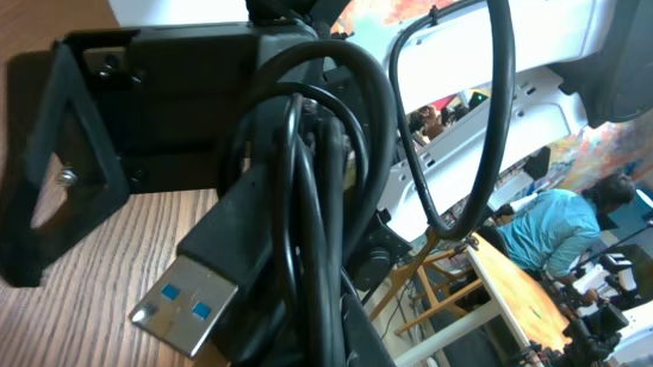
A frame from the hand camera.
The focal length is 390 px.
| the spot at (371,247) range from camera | 37.3 centimetres |
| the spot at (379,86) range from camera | 9.7 centimetres |
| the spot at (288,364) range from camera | 6.2 centimetres |
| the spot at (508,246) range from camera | 213.2 centimetres |
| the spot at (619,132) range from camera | 337.5 centimetres |
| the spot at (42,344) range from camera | 24.5 centimetres |
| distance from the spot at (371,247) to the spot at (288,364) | 31.7 centimetres |
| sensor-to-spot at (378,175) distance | 9.7 centimetres |
